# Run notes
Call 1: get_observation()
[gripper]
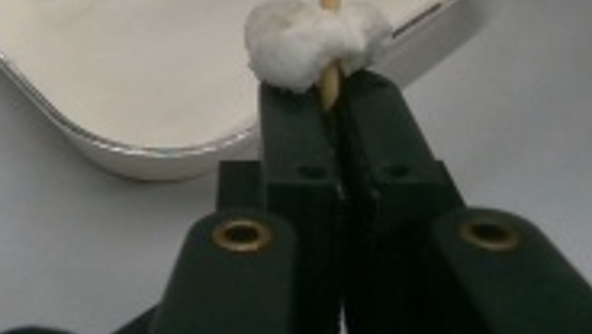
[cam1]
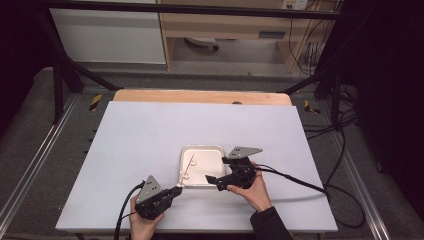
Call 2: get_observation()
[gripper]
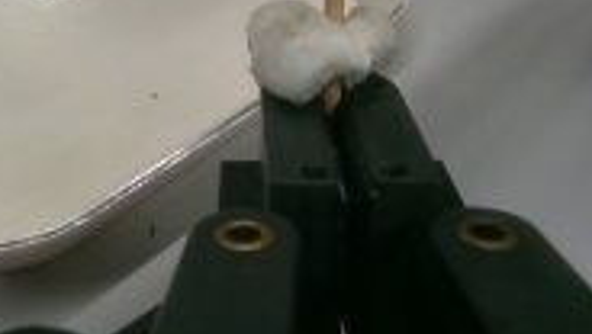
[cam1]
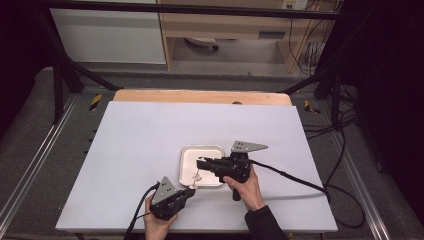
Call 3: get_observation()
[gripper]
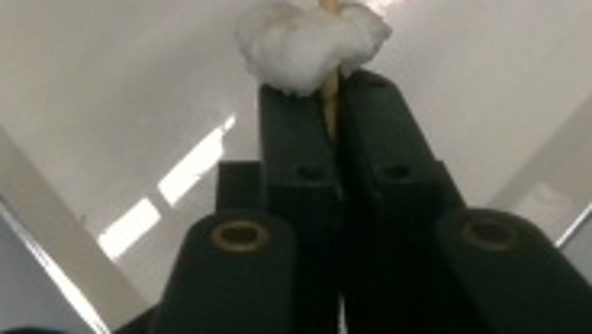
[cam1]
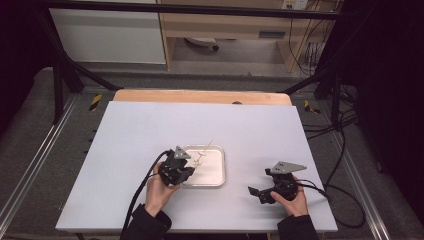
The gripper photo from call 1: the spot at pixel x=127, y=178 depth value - 6.1 inches
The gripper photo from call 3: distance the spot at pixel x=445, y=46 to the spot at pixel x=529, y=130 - 1.0 inches
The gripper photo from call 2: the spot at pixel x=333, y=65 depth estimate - 3.5 inches
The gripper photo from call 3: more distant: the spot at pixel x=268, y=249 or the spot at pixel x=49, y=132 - the spot at pixel x=49, y=132
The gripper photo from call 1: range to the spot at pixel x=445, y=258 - 2.7 inches
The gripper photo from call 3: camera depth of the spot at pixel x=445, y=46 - 5.9 inches
